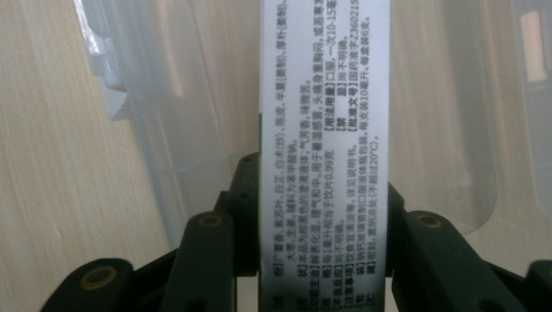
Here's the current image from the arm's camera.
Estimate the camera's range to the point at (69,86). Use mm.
182 mm

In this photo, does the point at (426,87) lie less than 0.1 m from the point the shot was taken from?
No

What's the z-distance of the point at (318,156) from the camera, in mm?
68 mm

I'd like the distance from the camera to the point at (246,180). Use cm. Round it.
9 cm

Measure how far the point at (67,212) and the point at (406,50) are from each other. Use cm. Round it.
25 cm

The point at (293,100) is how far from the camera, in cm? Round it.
7 cm

